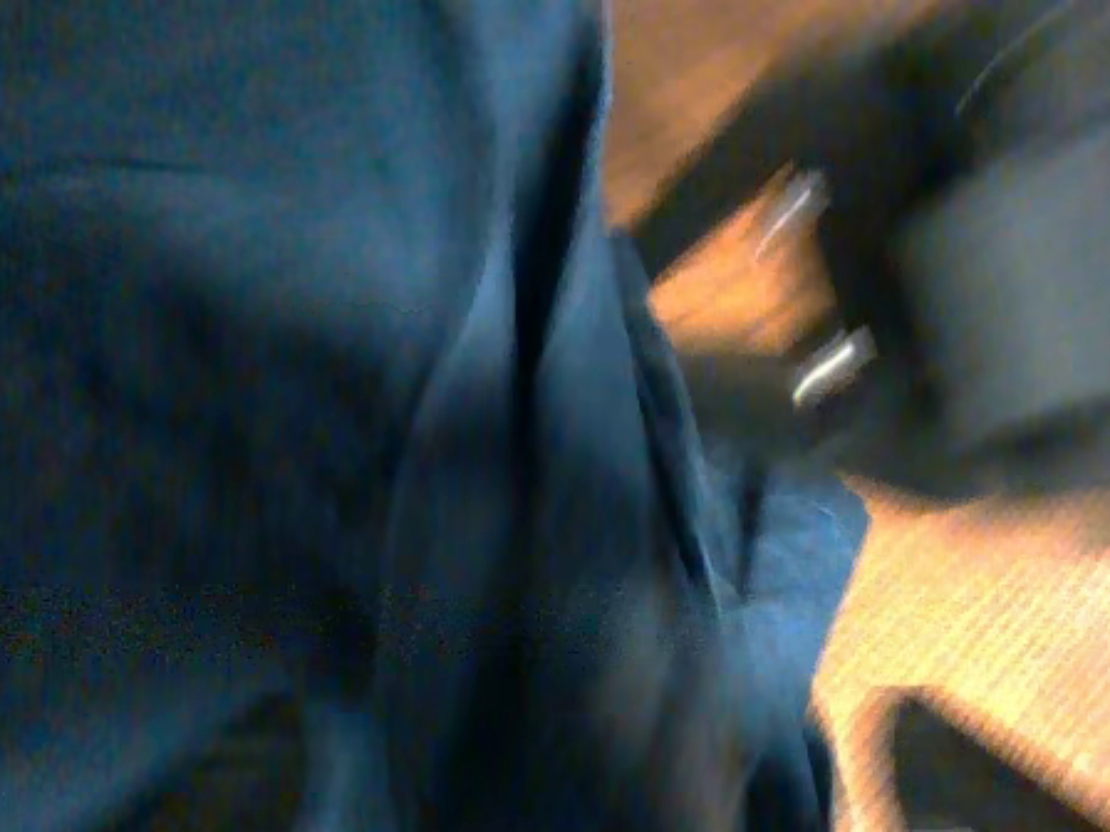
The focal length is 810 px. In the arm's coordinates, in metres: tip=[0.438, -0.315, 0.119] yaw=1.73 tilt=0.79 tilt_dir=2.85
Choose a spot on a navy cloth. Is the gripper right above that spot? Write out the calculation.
Navy cloth: at (253, 446)
Where the gripper would land: (409, 681)
Offset right in the picture ≈ -0.042 m
Offset up in the picture ≈ 0.056 m
Picture right, in the arm's axes = (cos(yaw), sin(yaw)) = (cos(1.73), sin(1.73)) = (-0.159, 0.987)
Picture up, in the arm's axes = (-sin(yaw), cos(yaw)) = (-0.987, -0.159)
Move = offset right × picture right + offset up × picture up = -0.042 × (-0.159, 0.987) + 0.056 × (-0.987, -0.159) = (-0.049, -0.050) m
New position = tip + move = (0.438, -0.315) + (-0.049, -0.050) = (0.389, -0.365) m
Length of the move = √((-0.049)² + (-0.050)²) = 0.070 m
Lined up (within 0.02 m)? 0.070 ≥ 0.02, so no
